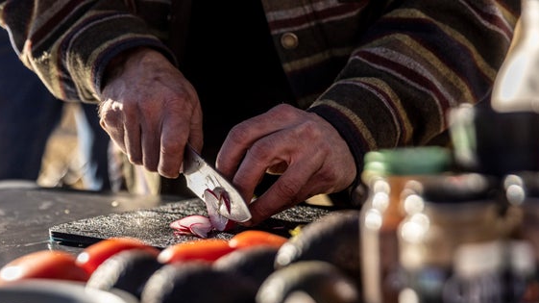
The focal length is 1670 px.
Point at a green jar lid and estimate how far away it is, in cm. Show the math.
Location: (407, 161)
Edges: (364, 164), (451, 158)
Size in pixels = √((451 - 364)² + (164 - 158)²) = 87 px
Actual size ≈ 6.4 cm
Depth = focal length × actual size / size in pixels = 1670 × 6.4 / 87 = 122.9 cm
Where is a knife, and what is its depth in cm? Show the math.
Location: (213, 184)
Edges: (184, 157), (248, 219)
Size in pixels = √((248 - 184)² + (219 - 157)²) = 89 px
Actual size ≈ 10.2 cm
Depth = focal length × actual size / size in pixels = 1670 × 10.2 / 89 = 191.4 cm
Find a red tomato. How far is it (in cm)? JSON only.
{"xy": [41, 267], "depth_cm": 143.0}
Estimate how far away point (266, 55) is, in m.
2.267
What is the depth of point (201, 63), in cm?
230.1
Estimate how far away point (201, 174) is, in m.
1.929
